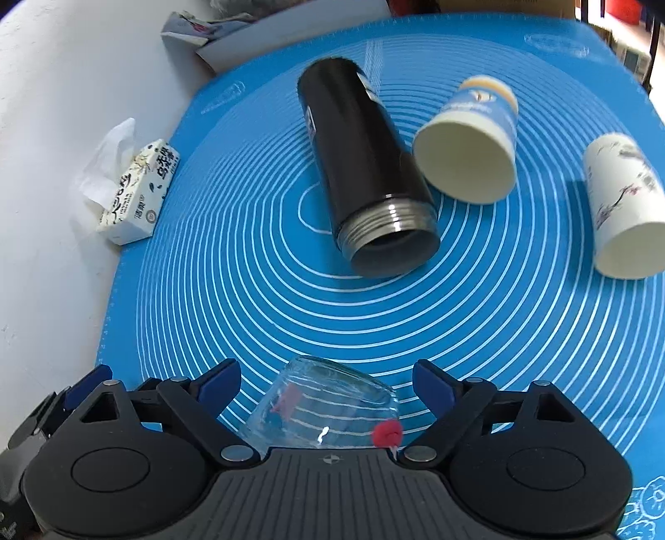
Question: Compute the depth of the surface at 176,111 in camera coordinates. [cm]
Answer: 43.9 cm

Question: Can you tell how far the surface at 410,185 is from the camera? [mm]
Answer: 160 mm

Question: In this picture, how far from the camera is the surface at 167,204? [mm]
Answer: 354 mm

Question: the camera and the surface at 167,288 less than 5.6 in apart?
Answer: No

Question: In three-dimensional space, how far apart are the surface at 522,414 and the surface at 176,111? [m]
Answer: 0.615 m

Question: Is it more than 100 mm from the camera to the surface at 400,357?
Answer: Yes

